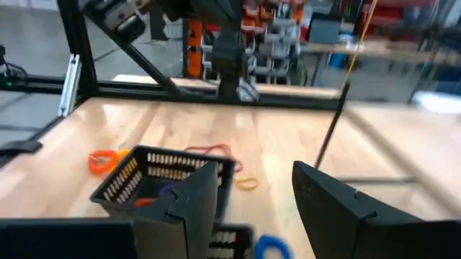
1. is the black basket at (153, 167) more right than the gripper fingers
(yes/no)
No.
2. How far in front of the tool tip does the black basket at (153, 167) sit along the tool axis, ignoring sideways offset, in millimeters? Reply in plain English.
Ignoring sideways offset, the black basket at (153, 167) is ahead of the fingertips along the approach axis by 221mm.
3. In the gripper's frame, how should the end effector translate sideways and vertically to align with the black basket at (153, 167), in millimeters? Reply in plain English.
In the gripper frame, pointing the fingers straight at the black basket at (153, 167) calls for a shift of 133mm to the left and 125mm down.
